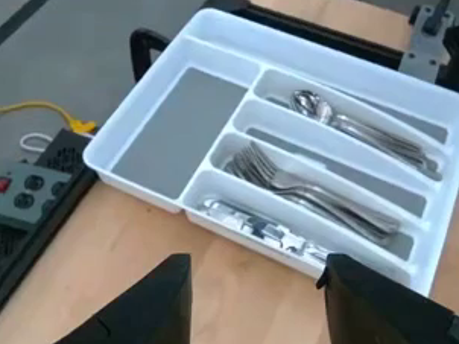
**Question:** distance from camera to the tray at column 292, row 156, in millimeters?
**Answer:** about 560 millimeters

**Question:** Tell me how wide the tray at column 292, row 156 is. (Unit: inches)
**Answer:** about 15.6 inches

